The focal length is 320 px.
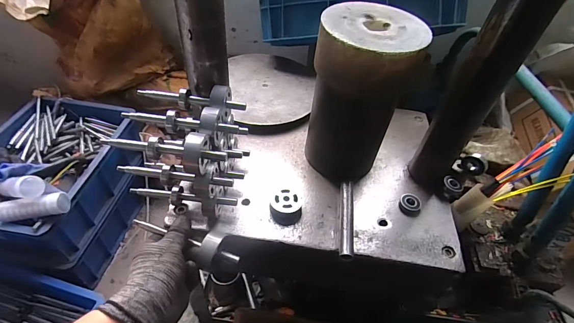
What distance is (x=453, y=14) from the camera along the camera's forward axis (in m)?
0.65

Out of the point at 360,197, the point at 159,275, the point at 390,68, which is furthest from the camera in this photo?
the point at 360,197

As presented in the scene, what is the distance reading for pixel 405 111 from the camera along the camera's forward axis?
0.74 metres

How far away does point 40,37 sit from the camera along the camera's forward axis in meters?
1.37

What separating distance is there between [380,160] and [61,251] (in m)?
0.71

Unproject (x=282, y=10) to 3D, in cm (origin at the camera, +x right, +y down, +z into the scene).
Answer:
(-1.1, -33.5, 71.7)

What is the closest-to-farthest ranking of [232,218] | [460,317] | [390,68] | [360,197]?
1. [390,68]
2. [232,218]
3. [360,197]
4. [460,317]

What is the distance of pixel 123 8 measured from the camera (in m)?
0.91

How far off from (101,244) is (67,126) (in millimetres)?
358

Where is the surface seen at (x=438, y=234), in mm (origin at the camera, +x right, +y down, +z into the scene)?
(242, 117, 517)

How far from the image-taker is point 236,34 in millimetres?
1082

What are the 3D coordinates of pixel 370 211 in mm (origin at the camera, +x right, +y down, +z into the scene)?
(141, 84, 542)

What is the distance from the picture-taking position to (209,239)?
0.41 metres

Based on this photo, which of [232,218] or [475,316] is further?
[475,316]

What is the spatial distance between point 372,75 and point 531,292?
0.46 m

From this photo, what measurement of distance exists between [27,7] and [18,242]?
24.26 inches

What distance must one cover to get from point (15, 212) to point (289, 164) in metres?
0.56

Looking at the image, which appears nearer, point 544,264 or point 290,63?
point 544,264

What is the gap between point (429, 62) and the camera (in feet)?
2.89

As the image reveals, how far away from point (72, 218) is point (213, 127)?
0.52m

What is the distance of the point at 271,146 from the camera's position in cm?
62.0

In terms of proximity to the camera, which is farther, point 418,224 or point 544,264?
point 544,264

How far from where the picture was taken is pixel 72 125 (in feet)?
3.03
